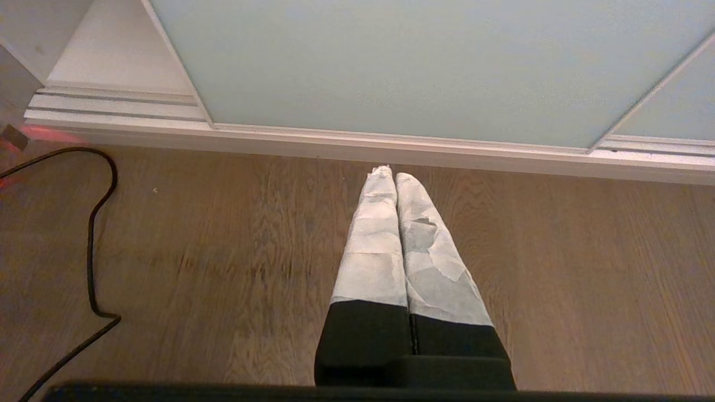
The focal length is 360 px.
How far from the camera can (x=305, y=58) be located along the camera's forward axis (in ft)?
1.952

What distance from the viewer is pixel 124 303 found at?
68.1 cm

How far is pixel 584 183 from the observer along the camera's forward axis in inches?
33.82

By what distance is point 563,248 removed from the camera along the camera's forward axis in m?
0.789

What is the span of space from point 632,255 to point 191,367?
937 mm

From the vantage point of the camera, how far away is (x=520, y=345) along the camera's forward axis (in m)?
0.698

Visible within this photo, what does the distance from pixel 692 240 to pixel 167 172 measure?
1205mm

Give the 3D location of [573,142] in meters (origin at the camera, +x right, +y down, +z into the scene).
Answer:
(0.455, -0.129, 0.760)

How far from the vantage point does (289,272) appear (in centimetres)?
72.4

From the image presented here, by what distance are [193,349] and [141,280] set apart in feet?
0.580

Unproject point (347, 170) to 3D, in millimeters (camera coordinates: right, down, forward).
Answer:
(-27, -73, 828)

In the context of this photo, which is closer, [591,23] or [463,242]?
[591,23]

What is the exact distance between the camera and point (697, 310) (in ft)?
2.468

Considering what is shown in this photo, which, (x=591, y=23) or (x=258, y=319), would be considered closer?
(x=591, y=23)

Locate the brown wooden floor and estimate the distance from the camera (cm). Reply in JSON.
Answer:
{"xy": [224, 252], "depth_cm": 73.4}

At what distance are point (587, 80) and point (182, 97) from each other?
80.9 cm

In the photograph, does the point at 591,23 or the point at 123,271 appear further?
the point at 123,271

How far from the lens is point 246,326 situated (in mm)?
675
